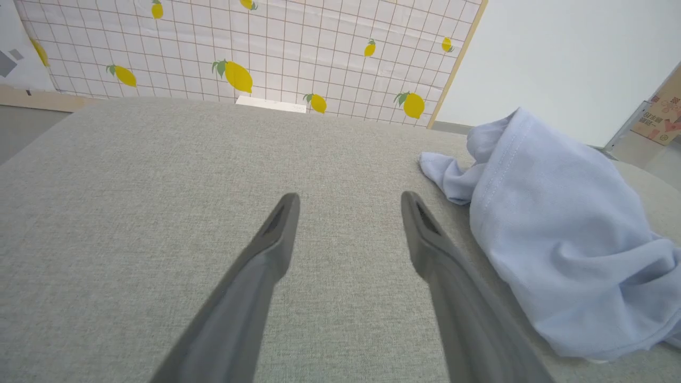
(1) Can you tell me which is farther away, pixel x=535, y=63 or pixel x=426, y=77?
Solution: Pixel x=535, y=63
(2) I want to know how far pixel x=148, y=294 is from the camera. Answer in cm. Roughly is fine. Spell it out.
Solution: Fifteen centimetres
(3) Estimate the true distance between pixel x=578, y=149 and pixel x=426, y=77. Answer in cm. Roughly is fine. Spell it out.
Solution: Sixty-nine centimetres
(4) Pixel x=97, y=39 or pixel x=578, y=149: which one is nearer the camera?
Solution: Pixel x=578, y=149
